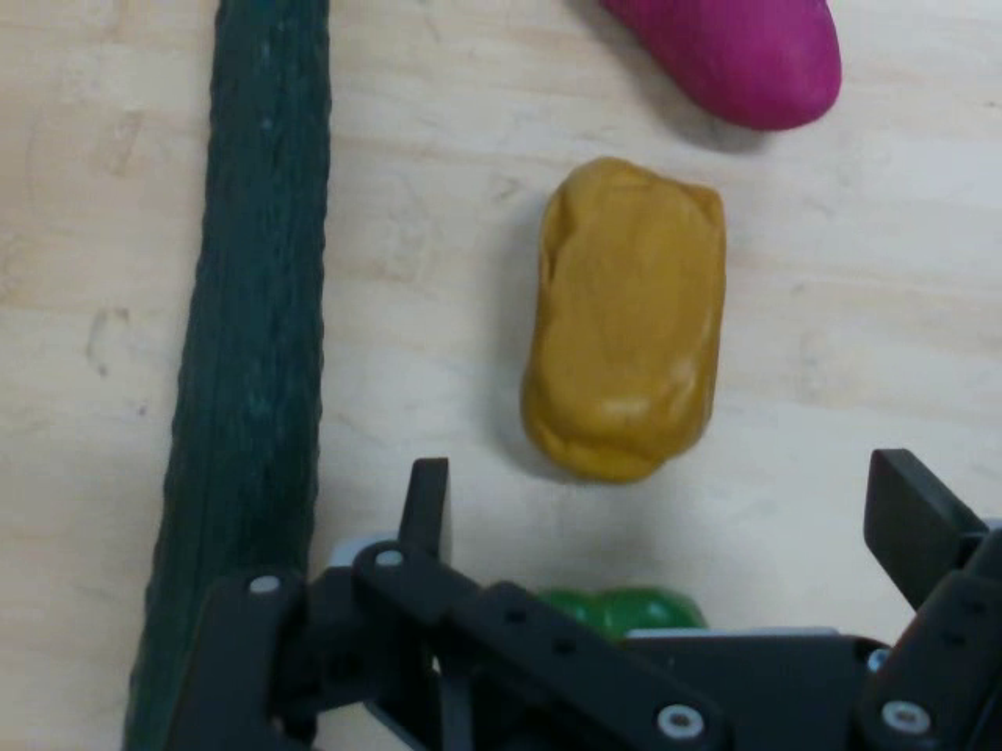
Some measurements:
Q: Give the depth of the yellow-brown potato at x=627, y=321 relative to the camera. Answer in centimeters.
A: around 24.6 centimeters
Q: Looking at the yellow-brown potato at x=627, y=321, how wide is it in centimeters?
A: around 4.9 centimeters
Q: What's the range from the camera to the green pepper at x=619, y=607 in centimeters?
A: around 22.2 centimeters
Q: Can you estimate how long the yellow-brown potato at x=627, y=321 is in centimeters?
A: around 8.6 centimeters
